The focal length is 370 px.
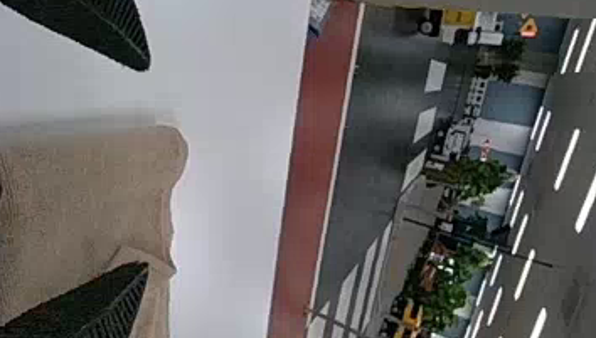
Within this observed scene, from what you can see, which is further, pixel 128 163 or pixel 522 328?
pixel 522 328

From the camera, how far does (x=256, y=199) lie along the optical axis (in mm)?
590

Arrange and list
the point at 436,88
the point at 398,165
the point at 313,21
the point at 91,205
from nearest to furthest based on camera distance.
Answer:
the point at 91,205, the point at 313,21, the point at 398,165, the point at 436,88

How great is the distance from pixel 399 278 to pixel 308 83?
7843 millimetres

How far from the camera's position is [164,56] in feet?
1.190

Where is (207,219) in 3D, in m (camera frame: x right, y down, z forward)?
(-0.122, 0.069, 0.496)

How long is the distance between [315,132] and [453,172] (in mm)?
6832

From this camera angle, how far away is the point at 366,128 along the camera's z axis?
4041mm

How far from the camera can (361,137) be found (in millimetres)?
3966

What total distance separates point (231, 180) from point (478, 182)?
912.0 cm

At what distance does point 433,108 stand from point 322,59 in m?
5.559

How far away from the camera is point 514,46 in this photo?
1264.4cm

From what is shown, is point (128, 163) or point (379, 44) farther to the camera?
point (379, 44)

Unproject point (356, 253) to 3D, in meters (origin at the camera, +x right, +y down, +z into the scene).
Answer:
(0.789, 1.145, 4.977)

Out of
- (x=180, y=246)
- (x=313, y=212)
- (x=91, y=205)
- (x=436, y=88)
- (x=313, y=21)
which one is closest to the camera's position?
(x=91, y=205)

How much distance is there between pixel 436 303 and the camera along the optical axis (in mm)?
10084

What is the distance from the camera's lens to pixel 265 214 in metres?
0.625

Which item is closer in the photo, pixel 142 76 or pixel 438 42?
pixel 142 76

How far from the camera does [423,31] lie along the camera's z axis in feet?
15.500

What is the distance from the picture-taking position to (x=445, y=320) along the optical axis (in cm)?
966.8

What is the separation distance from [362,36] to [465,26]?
6.199 feet

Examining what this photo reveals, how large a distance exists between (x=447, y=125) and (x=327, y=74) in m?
8.361

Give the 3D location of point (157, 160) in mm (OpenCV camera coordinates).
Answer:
(-131, -8, 340)
